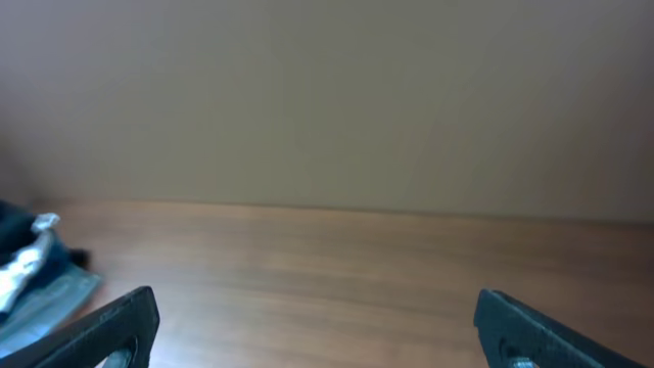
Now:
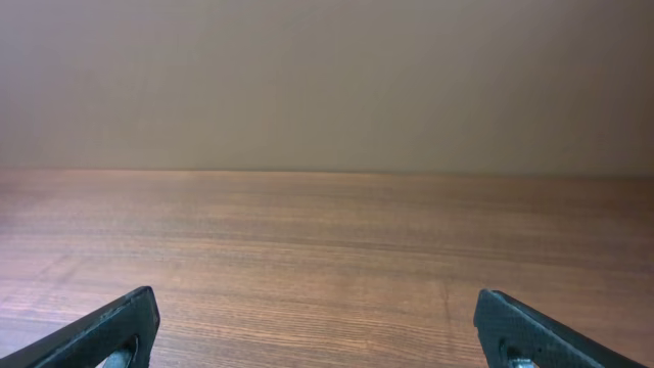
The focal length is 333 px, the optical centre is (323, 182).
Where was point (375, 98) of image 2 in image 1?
[419, 158]
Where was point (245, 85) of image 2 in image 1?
[300, 144]
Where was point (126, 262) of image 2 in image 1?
[220, 318]
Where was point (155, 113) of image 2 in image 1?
[220, 164]
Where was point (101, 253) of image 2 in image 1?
[199, 306]
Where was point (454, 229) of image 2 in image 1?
hidden
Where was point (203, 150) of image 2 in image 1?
[262, 192]
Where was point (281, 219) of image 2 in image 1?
[337, 274]
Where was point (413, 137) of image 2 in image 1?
[453, 189]
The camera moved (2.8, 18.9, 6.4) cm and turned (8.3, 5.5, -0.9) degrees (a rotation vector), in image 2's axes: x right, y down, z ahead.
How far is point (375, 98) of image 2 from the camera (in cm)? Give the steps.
In image 1: (419, 158)
Lens distortion: small
Without the rotation = (419, 158) rotated by (-8.3, -5.5, 0.9) degrees = (385, 208)
Shift in y = 208 - 98 = 110 px
Pixels from centre = 208 - 182 = 26 px
Depth = (focal length * move down - pixels from centre * move ahead) / shift = (333 * 18.9 - 26 * 6.4) / 110 = (6293.7 - 166.4) / 110 = 6127.3 / 110 = 55.7 cm
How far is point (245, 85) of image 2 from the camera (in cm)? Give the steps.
In image 1: (300, 144)
Lens distortion: small
Without the rotation = (300, 144) rotated by (-8.3, -5.5, 0.9) degrees = (268, 192)
Shift in y = 192 - 85 = 107 px
Pixels from centre = 192 - 182 = 10 px
Depth = (focal length * move down - pixels from centre * move ahead) / shift = (333 * 18.9 - 10 * 6.4) / 107 = (6293.7 - 64) / 107 = 6229.7 / 107 = 58.2 cm
